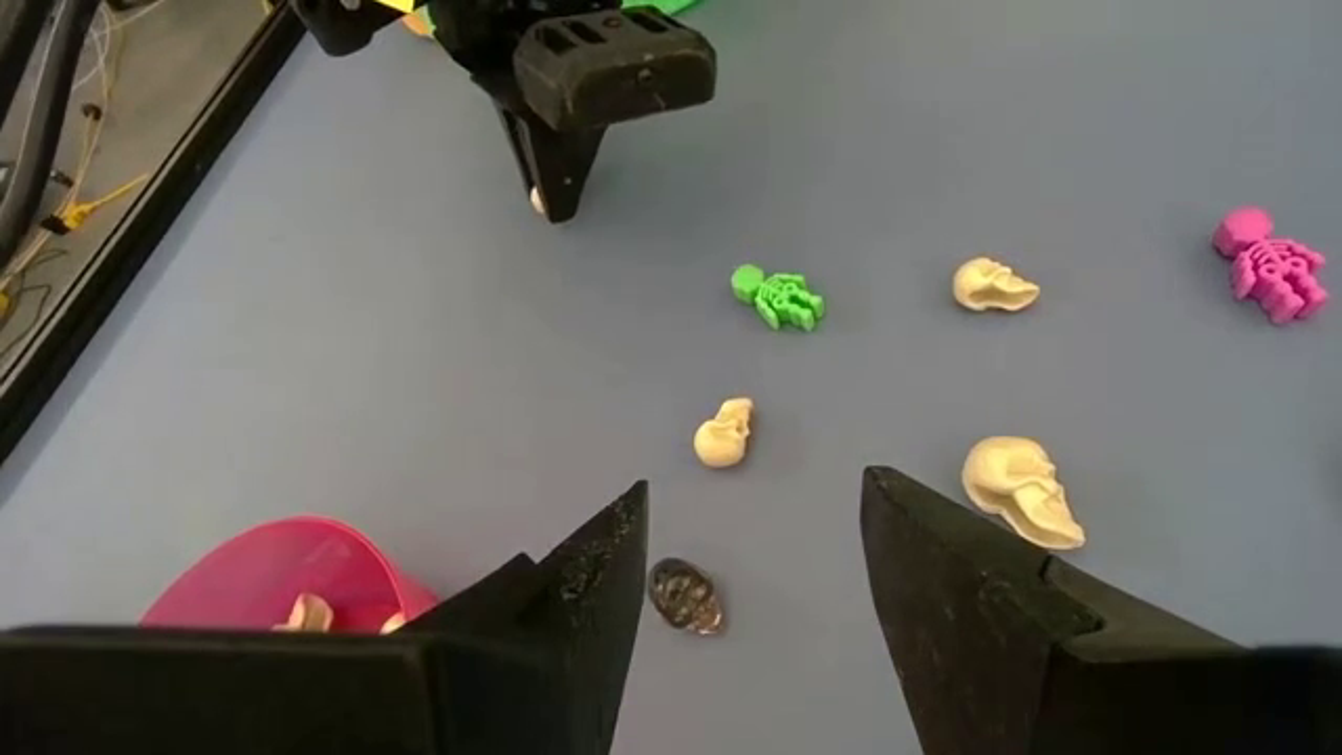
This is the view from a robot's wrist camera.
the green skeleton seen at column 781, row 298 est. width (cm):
2
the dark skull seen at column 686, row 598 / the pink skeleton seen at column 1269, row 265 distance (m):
0.19
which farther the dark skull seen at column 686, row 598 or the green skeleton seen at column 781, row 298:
green skeleton
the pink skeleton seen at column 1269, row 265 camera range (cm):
19
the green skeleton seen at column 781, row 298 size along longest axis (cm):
3
